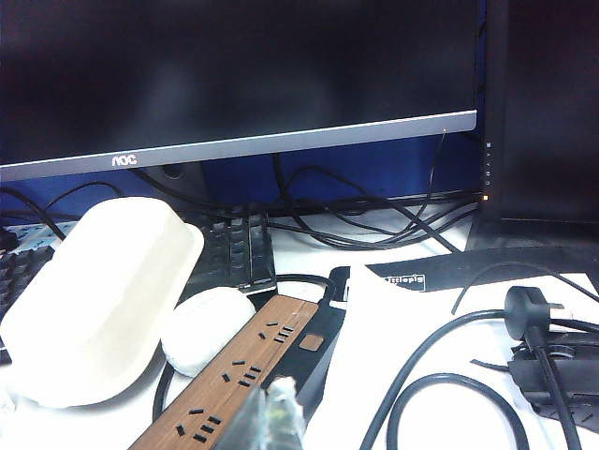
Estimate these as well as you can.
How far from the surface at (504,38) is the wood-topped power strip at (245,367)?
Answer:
0.307 meters
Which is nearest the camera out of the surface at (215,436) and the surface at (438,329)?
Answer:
The surface at (215,436)
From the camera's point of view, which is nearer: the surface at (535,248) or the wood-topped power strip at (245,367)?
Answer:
The wood-topped power strip at (245,367)
